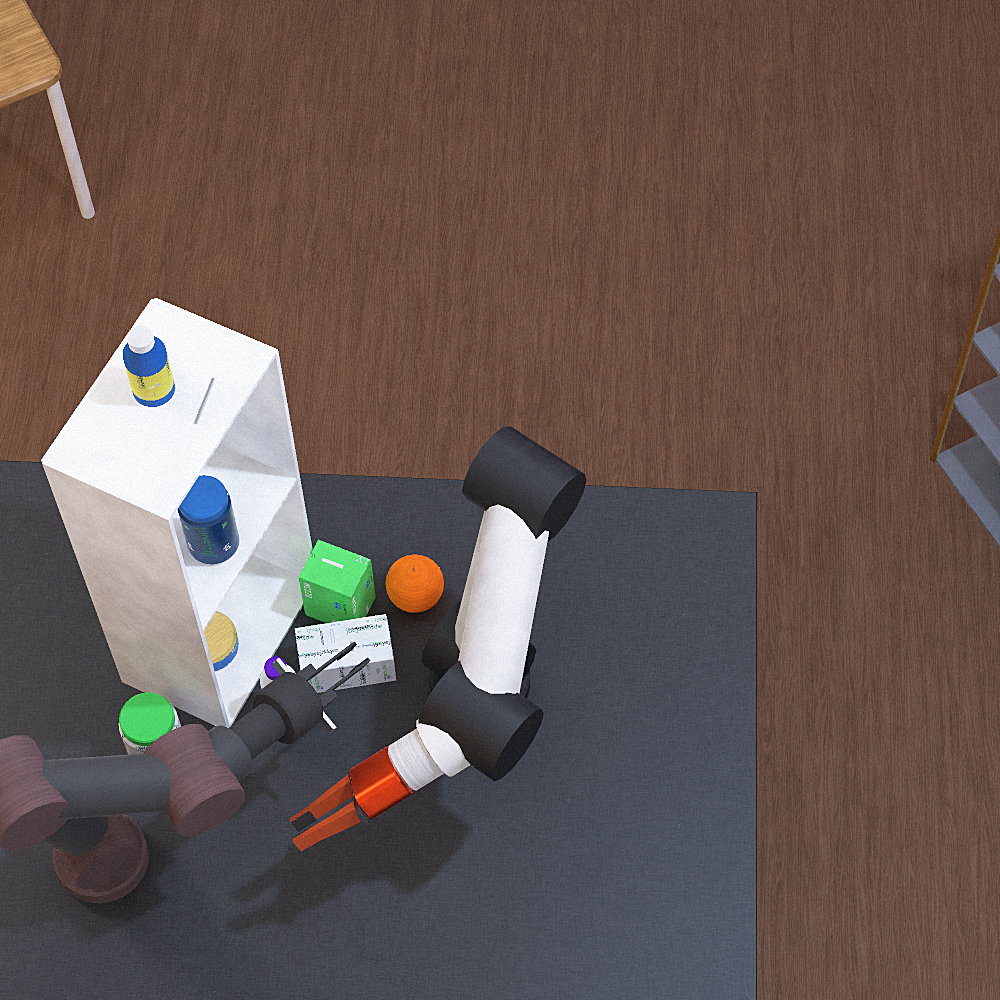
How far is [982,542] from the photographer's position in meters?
4.435

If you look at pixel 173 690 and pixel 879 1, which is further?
pixel 879 1

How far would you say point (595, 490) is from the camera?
3.412 m

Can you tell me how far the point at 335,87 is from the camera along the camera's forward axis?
4991mm

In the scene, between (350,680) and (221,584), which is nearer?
(221,584)

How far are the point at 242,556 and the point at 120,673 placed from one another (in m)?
0.345

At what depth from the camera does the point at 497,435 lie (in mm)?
2914

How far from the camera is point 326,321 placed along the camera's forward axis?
4697 mm

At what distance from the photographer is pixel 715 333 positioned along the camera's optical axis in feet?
15.332

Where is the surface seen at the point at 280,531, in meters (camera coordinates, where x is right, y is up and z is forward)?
(-0.307, -0.044, 3.240)

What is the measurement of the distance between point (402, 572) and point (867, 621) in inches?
54.14

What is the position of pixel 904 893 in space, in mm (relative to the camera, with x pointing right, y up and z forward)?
(715, -696, 4094)

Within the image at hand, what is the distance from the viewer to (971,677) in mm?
4297

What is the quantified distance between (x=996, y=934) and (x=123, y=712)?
5.661ft

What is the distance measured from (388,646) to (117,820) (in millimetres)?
444

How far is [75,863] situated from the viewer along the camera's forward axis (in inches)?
118.53
